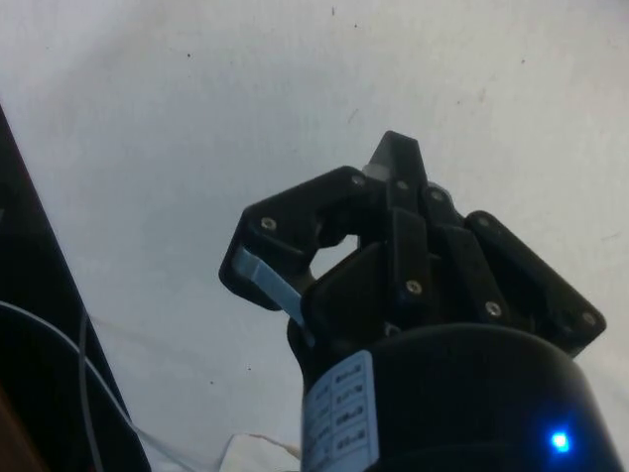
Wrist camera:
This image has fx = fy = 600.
[request] Is it the case that pixel [34, 367] lies farther from the camera than pixel [144, 143]?
[reply] yep
[request] From this vantage point, how far off is pixel [92, 330]?
[reply] Estimated at 0.686 m.
[request] Depth of pixel [146, 100] from the viewer?
[reply] 0.496 m.
[request] Is pixel [570, 42] at less than 0.9 m from the camera?
[reply] yep
[request] distance from camera to pixel [450, 134]?
[reply] About 0.484 m from the camera.
[request] Range to pixel [4, 192]?
[reply] Close to 0.584 m.
[request] Using depth, how far is pixel [34, 367] from pixel [570, 42]?
[reply] Approximately 0.742 m.
